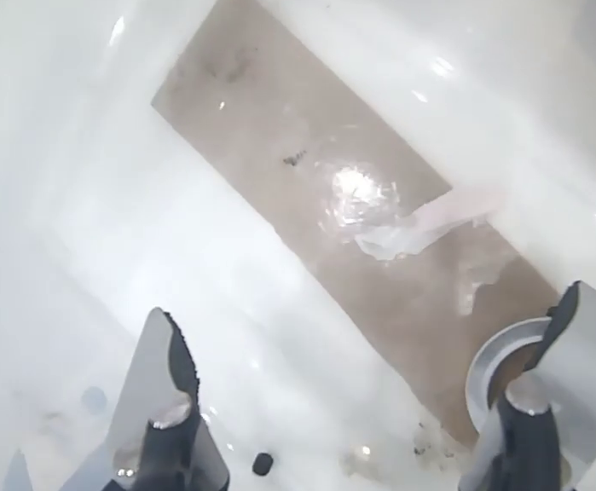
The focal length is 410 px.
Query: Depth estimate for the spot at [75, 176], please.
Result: Approximately 20.6 cm
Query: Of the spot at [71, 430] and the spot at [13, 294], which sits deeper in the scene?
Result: The spot at [13, 294]
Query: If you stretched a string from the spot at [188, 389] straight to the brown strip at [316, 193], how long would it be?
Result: Approximately 8.8 cm
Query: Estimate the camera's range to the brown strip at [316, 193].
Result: Approximately 15.6 cm
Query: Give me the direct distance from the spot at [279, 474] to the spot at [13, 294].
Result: Approximately 14.3 cm
